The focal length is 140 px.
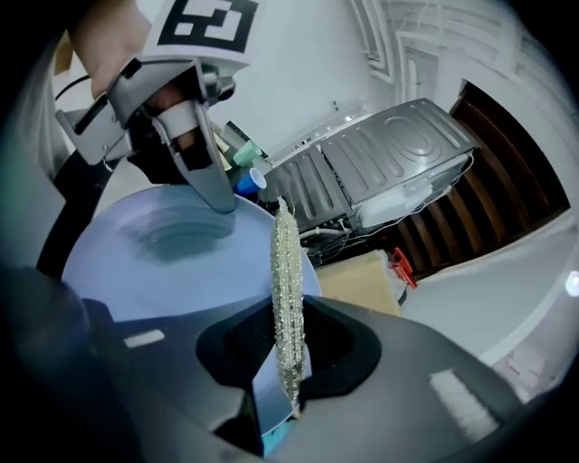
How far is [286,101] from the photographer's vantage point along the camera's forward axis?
154.0cm

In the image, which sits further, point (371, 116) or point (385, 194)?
point (371, 116)

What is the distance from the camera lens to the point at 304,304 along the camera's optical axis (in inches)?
3.38

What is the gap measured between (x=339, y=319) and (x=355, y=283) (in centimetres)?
25.0

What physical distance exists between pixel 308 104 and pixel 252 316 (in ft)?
8.035

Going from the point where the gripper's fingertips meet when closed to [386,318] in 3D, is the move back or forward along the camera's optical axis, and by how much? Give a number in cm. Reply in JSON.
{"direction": "back", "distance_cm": 5.5}

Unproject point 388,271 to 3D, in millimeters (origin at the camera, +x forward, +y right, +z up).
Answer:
(429, 353, -164)

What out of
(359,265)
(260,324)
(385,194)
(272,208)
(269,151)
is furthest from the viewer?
(269,151)

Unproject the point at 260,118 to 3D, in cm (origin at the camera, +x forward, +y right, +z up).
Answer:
(170.8, -49.1, 163.5)

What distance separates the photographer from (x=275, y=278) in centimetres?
8.3

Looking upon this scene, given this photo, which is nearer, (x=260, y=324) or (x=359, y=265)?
(x=260, y=324)

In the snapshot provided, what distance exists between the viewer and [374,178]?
0.547m

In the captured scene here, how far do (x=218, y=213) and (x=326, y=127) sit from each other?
8.507 feet

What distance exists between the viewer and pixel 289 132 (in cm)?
200.2

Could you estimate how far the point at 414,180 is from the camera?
0.475m

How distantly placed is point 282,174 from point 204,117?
2.659 feet

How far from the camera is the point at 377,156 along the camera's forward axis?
1.814 ft

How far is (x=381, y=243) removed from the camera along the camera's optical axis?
190.5 cm

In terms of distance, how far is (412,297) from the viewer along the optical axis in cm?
106.3

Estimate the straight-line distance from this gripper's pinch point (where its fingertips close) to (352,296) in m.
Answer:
0.234

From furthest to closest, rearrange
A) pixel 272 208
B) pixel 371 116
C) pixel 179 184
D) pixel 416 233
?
pixel 416 233 → pixel 371 116 → pixel 272 208 → pixel 179 184

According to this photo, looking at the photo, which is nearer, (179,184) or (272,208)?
(179,184)

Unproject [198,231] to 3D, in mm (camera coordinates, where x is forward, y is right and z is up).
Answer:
(134, -105, -5)

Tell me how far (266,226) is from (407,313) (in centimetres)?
133.2

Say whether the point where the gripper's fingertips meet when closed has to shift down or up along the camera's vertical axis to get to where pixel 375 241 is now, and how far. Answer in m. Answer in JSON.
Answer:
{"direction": "down", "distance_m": 0.178}

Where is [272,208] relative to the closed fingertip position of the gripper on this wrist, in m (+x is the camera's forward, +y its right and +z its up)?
(0.256, -0.047, 0.104)
